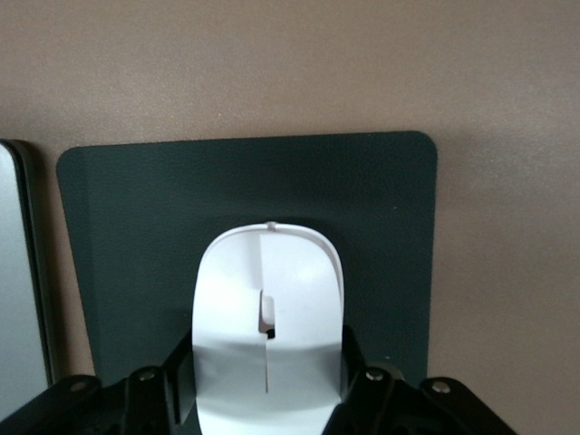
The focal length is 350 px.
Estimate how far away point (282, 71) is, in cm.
14.1
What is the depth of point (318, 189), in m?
0.15
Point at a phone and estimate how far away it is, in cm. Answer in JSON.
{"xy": [27, 344], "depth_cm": 15.1}
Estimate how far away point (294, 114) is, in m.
0.14
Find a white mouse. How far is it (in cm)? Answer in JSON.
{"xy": [268, 298], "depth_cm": 12.3}
